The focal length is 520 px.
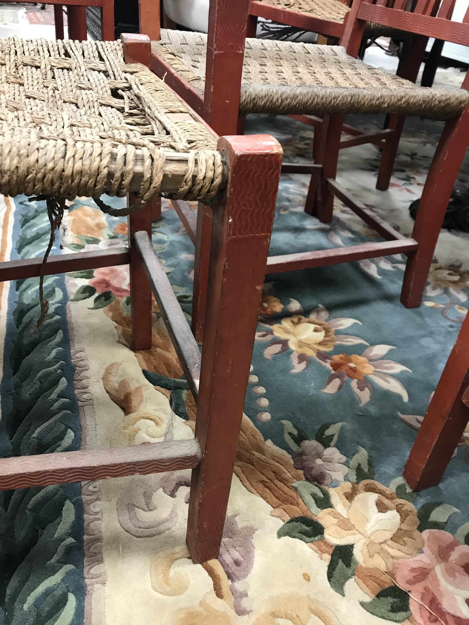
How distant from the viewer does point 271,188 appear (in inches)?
16.5

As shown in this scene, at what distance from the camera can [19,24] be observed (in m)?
3.36

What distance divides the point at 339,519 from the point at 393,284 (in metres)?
0.69

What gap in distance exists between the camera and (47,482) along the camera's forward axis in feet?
1.69

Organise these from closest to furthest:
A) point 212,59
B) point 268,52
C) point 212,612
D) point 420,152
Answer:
point 212,612 → point 212,59 → point 268,52 → point 420,152

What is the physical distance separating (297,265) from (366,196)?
0.76m

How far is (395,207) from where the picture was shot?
159cm

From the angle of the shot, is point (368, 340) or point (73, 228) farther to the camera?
point (73, 228)

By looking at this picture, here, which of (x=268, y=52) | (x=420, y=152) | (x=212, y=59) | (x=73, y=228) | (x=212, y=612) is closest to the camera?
(x=212, y=612)

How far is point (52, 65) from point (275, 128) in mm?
1507

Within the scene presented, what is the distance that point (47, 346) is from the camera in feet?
3.03

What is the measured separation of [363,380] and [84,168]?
27.0 inches

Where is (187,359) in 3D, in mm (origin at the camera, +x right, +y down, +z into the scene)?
(-56, 57, 627)

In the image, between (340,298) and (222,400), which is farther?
(340,298)

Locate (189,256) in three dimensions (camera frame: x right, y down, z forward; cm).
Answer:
(-11, -13, 124)

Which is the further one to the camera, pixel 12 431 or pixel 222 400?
pixel 12 431

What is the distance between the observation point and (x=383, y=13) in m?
1.06

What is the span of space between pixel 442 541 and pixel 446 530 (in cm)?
2

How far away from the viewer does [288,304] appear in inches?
44.5

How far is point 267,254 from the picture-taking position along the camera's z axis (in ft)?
1.41

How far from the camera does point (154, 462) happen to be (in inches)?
21.2

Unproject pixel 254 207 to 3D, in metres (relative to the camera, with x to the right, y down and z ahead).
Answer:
(0.02, -0.09, 0.42)

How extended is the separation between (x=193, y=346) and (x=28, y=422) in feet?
1.02
